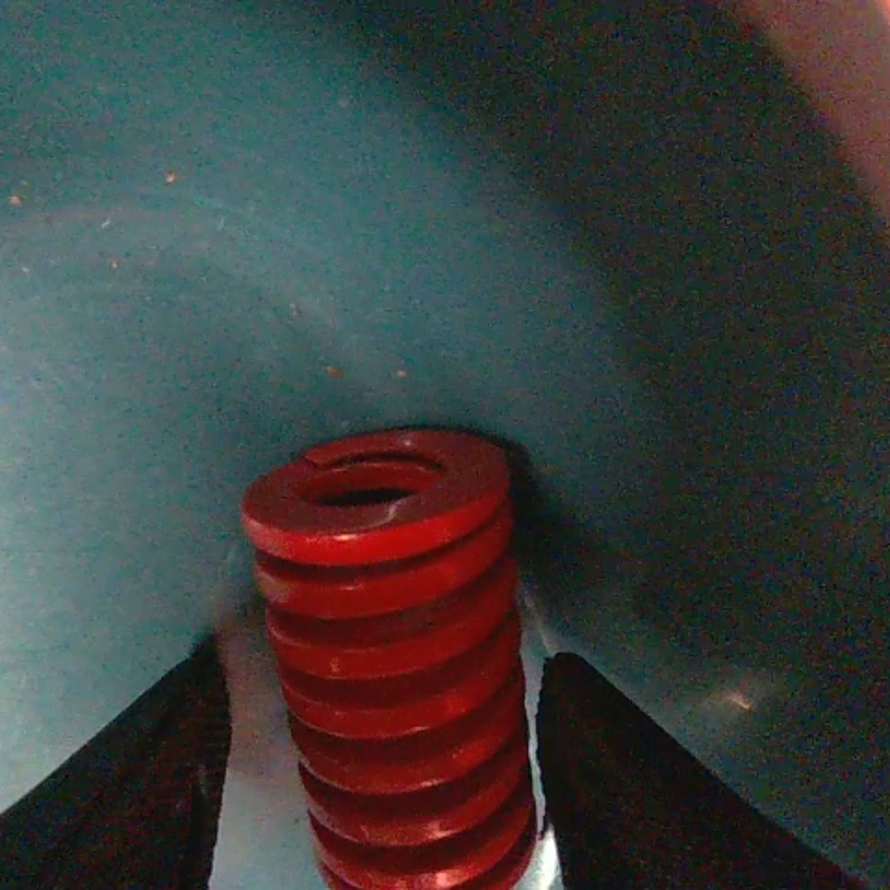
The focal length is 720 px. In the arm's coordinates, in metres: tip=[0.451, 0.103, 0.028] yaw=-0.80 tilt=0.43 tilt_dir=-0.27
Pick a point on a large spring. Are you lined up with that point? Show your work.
Large spring: at (381, 533)
Going straight down, the gripper lands at: (384, 689)
Error right in the image ~ -0.006 m
Error up in the image ~ 0.028 m
Image right, in the arm's axes = (cos(yaw), sin(yaw)) = (cos(-0.80), sin(-0.80)) = (0.697, -0.717)
Image up, in the arm's axes = (-sin(yaw), cos(yaw)) = (0.717, 0.697)
Move = error right * image right + error up * image up = -0.006 * (0.697, -0.717) + 0.028 * (0.717, 0.697) = (0.016, 0.024) m
Target = tip + move = (0.451, 0.103) + (0.016, 0.024) = (0.467, 0.127) m
Length of the move = sqrt(0.016**2 + 0.024**2) = 0.029 m
Lined up (within 0.02 m)? 0.029 >= 0.02, so no
